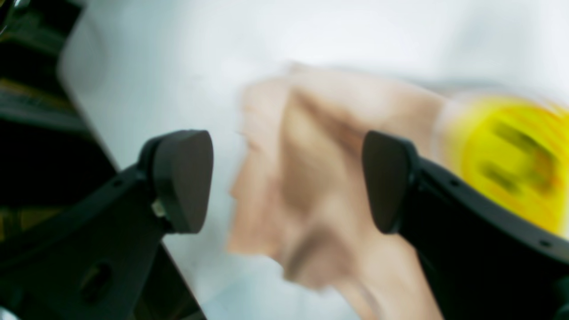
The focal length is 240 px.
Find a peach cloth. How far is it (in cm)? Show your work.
Location: (313, 109)
Edges: (334, 286), (337, 70)
Size in pixels = sqrt((337 - 334)^2 + (286 - 70)^2) = 216 px
Physical size: about 20.2 cm
Depth = focal length * physical size / size in pixels = 240 * 20.2 / 216 = 22.4 cm
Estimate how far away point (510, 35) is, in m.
0.185
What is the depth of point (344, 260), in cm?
21.3
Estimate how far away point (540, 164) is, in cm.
16.7
